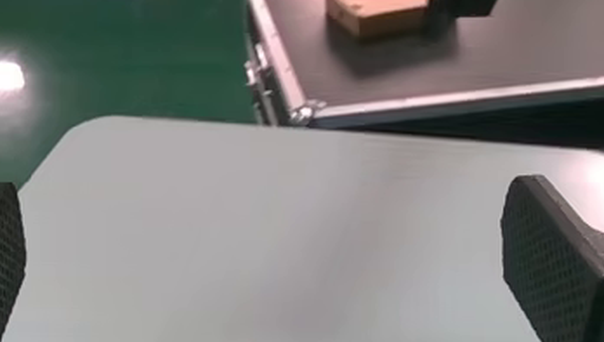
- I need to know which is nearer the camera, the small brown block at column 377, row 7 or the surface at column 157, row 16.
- Of the small brown block at column 377, row 7 and the surface at column 157, row 16, the lower depth value goes to the small brown block at column 377, row 7.
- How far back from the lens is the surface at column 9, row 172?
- The camera sees the surface at column 9, row 172 at a depth of 2.09 meters.
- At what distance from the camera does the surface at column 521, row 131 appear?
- The surface at column 521, row 131 appears at a camera distance of 1.38 meters.
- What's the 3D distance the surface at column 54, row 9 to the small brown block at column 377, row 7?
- The small brown block at column 377, row 7 lies at a distance from the surface at column 54, row 9 of about 2.01 meters.
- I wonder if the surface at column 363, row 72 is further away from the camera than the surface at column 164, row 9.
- no
